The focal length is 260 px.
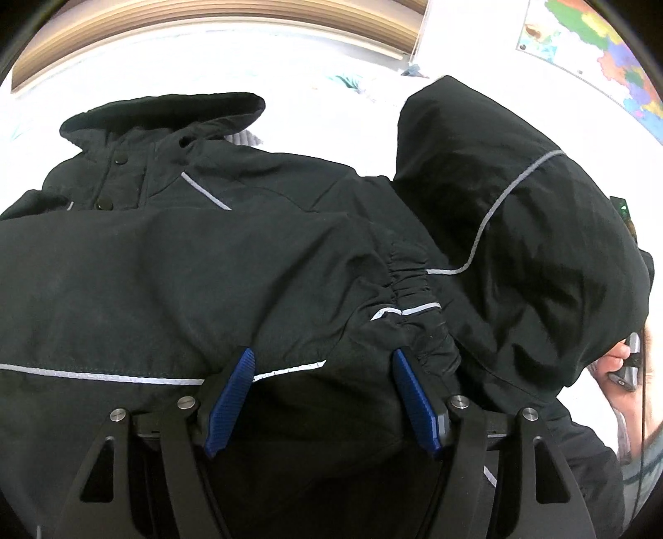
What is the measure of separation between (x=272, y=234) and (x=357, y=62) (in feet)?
2.876

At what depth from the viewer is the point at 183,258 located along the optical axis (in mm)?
128

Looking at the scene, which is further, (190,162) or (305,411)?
(190,162)

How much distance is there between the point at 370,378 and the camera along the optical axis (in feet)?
0.341

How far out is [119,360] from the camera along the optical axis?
0.303 ft

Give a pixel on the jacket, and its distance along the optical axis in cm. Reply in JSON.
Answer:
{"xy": [216, 265], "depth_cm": 12.8}

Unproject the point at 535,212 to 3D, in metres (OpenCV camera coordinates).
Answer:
(0.117, -0.038, 0.104)

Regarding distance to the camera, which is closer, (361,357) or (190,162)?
(361,357)

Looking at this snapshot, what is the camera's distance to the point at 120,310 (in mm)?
103

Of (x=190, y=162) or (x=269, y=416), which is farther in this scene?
(x=190, y=162)

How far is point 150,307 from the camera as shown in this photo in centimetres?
11.1

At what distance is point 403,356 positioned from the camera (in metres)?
0.101

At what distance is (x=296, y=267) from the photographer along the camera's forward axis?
0.130 m

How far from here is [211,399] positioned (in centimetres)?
7.3

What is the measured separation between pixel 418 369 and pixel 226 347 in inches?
3.39

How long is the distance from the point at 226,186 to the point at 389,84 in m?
0.663

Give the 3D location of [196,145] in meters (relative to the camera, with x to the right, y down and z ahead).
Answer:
(-0.115, -0.120, 0.182)

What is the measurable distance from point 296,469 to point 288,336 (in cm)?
6.1
